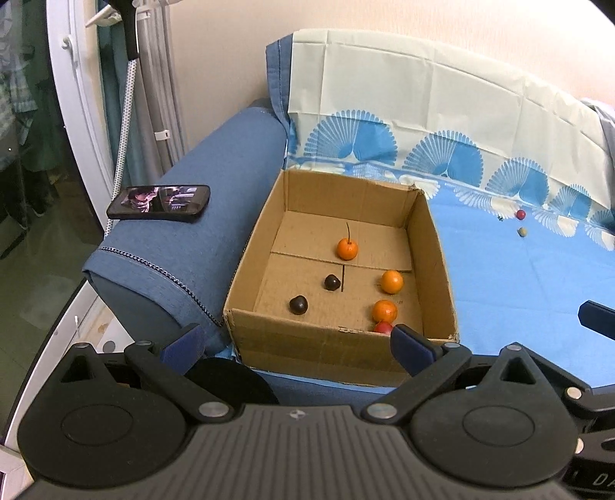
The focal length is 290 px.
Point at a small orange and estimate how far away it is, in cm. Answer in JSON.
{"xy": [385, 311], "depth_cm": 40.0}
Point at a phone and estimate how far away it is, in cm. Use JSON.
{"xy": [137, 202], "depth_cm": 37.9}
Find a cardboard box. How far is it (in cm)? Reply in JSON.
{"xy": [289, 255], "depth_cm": 51.8}
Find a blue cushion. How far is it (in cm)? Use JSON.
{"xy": [180, 268], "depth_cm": 33.6}
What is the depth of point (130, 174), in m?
0.803
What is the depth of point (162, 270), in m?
0.320
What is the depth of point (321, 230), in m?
0.570
